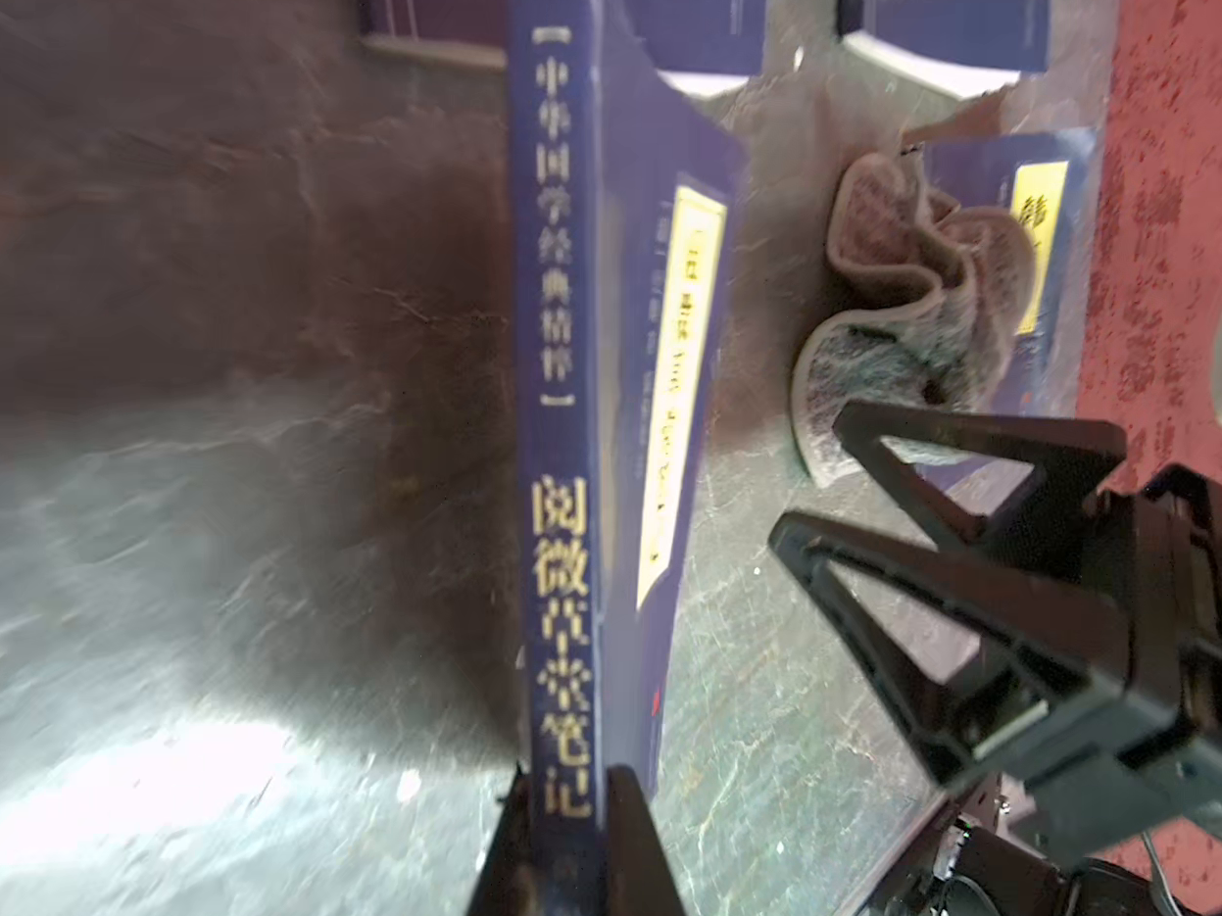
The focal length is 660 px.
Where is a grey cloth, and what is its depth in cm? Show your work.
Pixel: (935, 260)
Endpoints: (843, 312), (1011, 352)
Size in the image = √((1011 - 843)² + (352 - 312)²) = 173 px
True size ≈ 7.4 cm
Distance from the camera = focal length × true size / size in the image = 660 × 7.4 / 173 = 28.2 cm
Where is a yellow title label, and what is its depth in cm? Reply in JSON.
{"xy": [1040, 178], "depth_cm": 37.0}
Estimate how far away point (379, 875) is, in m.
0.189
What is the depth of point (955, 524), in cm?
23.8
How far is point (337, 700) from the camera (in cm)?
17.5
